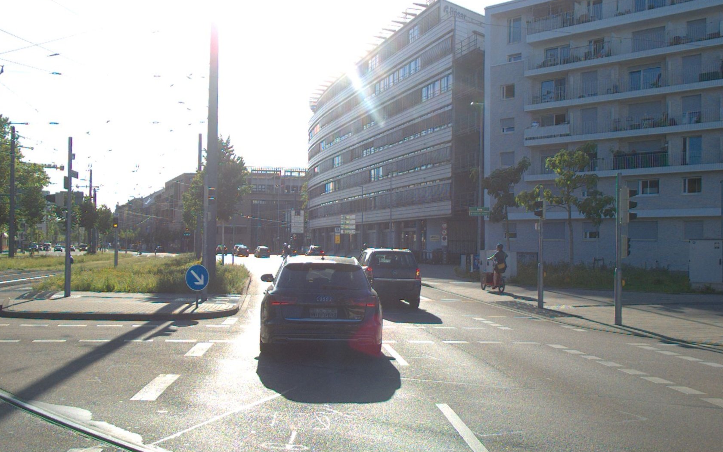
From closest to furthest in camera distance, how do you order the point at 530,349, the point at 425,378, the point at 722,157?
the point at 425,378 < the point at 530,349 < the point at 722,157

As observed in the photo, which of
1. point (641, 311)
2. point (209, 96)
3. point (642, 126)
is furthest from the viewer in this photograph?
point (642, 126)

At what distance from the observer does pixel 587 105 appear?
54359 millimetres

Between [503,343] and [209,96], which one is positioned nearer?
[503,343]

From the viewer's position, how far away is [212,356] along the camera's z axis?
10204 mm

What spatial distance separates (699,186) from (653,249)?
560cm

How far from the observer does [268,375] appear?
8618mm

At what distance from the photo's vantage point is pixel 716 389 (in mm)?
8326

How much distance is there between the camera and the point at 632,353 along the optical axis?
475 inches

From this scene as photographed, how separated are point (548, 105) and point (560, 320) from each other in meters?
40.9

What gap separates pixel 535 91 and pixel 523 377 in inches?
2069

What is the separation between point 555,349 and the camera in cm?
1214

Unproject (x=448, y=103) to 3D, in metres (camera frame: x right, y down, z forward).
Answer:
(8.08, -10.91, 65.06)

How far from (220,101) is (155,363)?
17493 mm

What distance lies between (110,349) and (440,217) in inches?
2252

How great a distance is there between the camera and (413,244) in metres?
75.5

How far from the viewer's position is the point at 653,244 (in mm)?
51986

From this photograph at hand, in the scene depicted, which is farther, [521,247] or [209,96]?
[521,247]

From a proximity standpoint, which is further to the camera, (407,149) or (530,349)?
(407,149)

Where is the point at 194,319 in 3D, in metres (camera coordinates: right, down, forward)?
(-3.85, 2.04, 15.99)

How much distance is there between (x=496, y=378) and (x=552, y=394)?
1.10m

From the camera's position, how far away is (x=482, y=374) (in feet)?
29.5

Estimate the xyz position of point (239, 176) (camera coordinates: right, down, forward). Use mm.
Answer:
(-6084, -2336, 34695)
